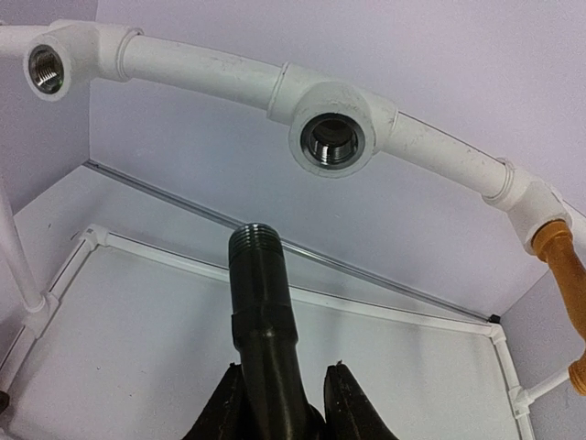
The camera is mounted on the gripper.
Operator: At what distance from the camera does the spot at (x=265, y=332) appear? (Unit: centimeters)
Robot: 8.1 cm
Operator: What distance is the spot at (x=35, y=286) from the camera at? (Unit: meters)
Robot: 0.313 m
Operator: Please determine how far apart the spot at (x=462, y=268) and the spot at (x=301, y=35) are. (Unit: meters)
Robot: 0.584 m
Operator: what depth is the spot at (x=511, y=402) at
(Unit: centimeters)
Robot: 47.1 cm
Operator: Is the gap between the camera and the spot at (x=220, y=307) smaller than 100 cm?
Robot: Yep
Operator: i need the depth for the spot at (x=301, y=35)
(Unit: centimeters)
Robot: 45.1 cm
